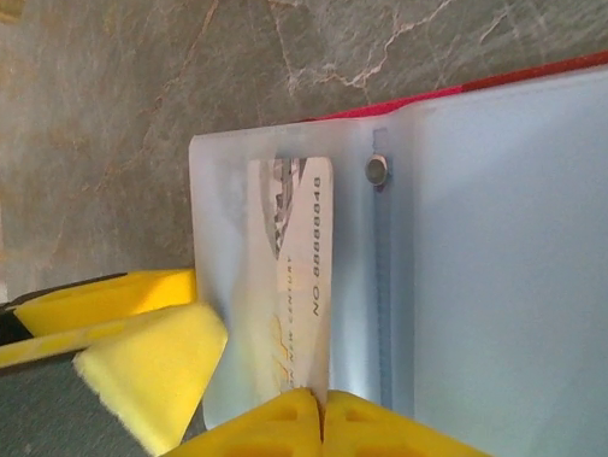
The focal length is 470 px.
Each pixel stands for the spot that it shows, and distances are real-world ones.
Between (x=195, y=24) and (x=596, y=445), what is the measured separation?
0.168 meters

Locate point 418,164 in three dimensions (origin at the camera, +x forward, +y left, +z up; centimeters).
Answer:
(8.9, -2.2, 1.2)

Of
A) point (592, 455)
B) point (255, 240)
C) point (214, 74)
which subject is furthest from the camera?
point (214, 74)

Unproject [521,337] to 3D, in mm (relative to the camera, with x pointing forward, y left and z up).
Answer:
(76, -36, -18)

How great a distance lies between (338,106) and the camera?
0.387ft

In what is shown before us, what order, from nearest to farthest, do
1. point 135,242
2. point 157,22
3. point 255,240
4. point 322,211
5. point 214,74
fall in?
point 322,211 → point 255,240 → point 214,74 → point 157,22 → point 135,242

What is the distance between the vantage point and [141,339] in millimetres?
118

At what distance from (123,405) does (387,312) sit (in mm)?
65

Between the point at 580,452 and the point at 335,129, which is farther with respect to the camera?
the point at 335,129

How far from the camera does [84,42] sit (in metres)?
0.262

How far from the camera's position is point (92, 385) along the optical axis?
10.8 centimetres

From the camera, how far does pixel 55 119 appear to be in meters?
0.315

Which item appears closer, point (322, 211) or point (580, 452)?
point (580, 452)

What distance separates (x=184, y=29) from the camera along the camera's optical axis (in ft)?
0.577

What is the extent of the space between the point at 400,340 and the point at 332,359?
0.018 m

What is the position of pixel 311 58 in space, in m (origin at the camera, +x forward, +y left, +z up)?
(0.124, -0.002, 0.045)

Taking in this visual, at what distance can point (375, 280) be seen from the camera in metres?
0.102

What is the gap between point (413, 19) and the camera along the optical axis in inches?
3.91

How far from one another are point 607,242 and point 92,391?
10.8cm

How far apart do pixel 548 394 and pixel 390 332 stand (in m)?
0.034

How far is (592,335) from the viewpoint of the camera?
68 mm

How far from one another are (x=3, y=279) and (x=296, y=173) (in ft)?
1.978

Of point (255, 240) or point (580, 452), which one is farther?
point (255, 240)
